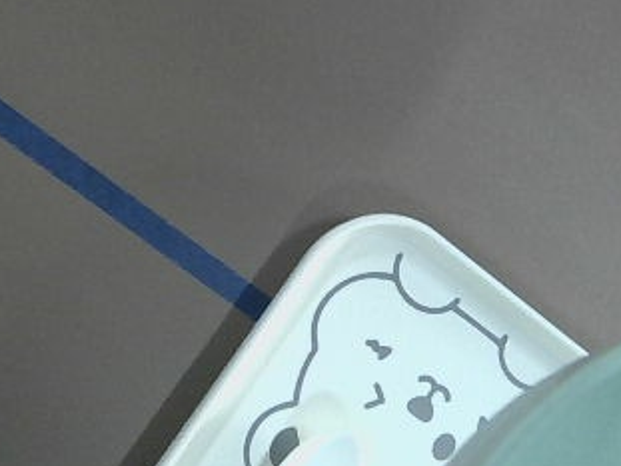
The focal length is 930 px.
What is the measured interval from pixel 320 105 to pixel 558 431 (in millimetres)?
171

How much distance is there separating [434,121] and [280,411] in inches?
4.73

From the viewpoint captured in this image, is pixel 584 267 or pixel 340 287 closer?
pixel 340 287

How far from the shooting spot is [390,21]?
0.338 meters

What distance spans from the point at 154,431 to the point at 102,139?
101 mm

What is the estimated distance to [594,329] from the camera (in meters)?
0.373

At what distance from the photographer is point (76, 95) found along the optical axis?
307mm

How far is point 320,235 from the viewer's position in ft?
1.098

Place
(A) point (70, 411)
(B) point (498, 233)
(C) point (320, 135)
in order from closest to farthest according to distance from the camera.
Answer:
1. (A) point (70, 411)
2. (C) point (320, 135)
3. (B) point (498, 233)

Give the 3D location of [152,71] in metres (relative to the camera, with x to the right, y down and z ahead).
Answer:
(-0.054, -0.055, 0.314)

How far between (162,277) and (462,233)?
0.114m

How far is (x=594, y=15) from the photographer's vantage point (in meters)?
0.364

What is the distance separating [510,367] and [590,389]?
173 millimetres

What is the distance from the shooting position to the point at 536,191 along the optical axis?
14.21 inches

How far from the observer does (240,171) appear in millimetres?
325

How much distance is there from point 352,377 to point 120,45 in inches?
5.63

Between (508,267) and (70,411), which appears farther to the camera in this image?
(508,267)

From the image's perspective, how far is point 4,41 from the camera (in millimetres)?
299

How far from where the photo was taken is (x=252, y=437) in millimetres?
329

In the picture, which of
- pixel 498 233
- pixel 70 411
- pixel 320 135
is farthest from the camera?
pixel 498 233

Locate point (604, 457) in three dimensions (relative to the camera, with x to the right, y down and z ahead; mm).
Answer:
(61, 47, 196)

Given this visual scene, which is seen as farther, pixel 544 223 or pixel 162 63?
pixel 544 223

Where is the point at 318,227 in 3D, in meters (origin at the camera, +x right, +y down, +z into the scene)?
(0.003, -0.002, 0.334)
